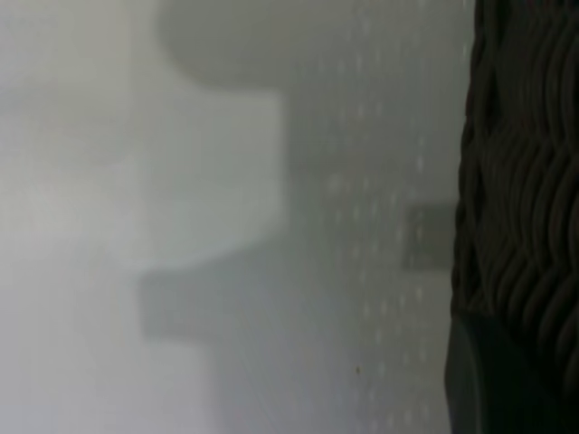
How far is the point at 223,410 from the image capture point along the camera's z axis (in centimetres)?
19.4

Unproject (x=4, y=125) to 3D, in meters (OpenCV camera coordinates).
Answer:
(-0.087, -0.029, 0.167)

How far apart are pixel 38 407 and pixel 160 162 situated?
0.096 m

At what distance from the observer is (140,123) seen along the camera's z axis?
0.563ft

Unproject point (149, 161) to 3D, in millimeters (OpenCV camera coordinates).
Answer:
(-46, -20, 174)

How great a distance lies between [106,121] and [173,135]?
0.020m

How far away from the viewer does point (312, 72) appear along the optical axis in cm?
16.9

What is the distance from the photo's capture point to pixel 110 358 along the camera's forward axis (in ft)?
0.621

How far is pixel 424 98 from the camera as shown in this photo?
6.73 inches

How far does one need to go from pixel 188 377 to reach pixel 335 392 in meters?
0.051

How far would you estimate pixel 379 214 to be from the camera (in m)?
0.179

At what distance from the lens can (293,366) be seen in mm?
191

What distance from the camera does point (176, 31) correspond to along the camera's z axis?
165mm

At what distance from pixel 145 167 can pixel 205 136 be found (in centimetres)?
2.2

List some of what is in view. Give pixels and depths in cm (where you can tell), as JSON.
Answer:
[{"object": "dark wall", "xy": [525, 181]}, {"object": "table", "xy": [227, 272], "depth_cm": 18.3}]
